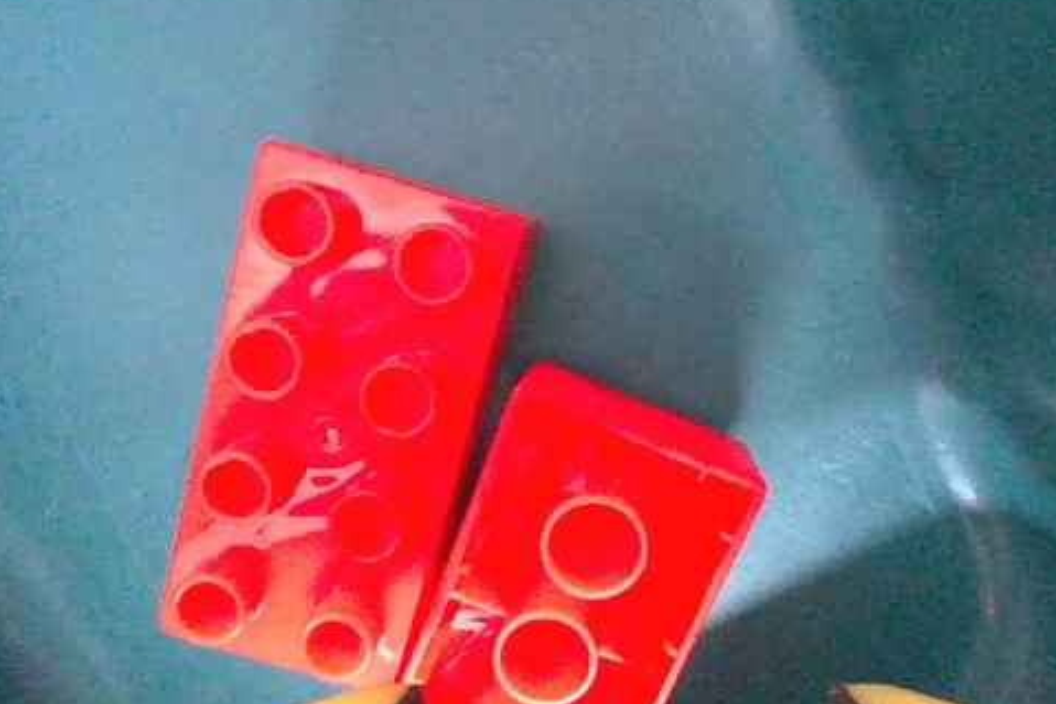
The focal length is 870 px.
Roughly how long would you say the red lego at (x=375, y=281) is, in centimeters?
About 6.2 centimeters.
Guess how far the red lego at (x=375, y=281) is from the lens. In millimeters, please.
The red lego at (x=375, y=281) sits about 101 millimeters away.
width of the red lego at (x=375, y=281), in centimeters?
3.2 centimeters
